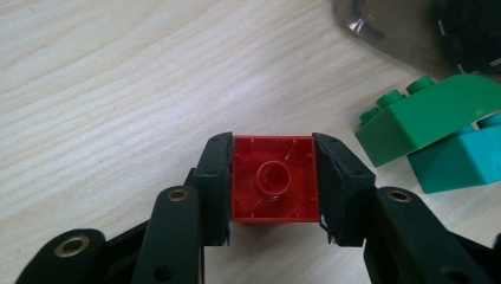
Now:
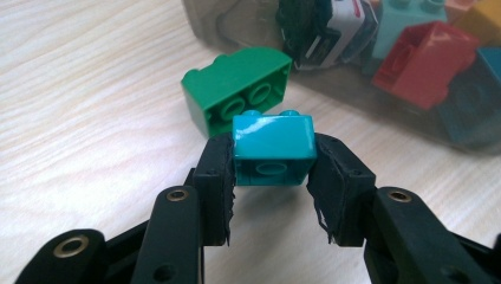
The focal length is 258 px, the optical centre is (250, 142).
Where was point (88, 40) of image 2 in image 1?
[212, 20]
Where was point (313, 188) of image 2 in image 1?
on the gripper
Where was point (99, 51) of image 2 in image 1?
[228, 34]
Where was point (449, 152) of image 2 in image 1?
out of view
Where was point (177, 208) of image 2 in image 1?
on the gripper
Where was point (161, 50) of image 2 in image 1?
[297, 37]
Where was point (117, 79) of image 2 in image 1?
[255, 72]
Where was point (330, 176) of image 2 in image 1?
on the gripper
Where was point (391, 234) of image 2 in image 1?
on the gripper
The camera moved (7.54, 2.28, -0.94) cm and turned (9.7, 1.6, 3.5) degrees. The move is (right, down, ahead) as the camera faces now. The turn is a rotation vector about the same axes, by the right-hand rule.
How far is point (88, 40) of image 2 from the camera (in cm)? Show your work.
In image 1: (212, 20)
Lens distortion: small
Corrected for the turn = (212, 20) rotated by (-9.7, -1.6, -3.5) degrees = (201, 72)
Shift in x = 201 - 88 = 113 px
Pixels from centre = 201 - 250 = -49 px
Depth = (focal length * move right - pixels from centre * move ahead) / shift = (258 * 7.54 - (-49) * (-0.94)) / 113 = (1945.32 - 46.06) / 113 = 1899.26 / 113 = 16.8 cm
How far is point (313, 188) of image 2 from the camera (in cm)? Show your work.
In image 1: it moves with the camera, so can't triangulate
Estimated depth ≈ 9.3 cm
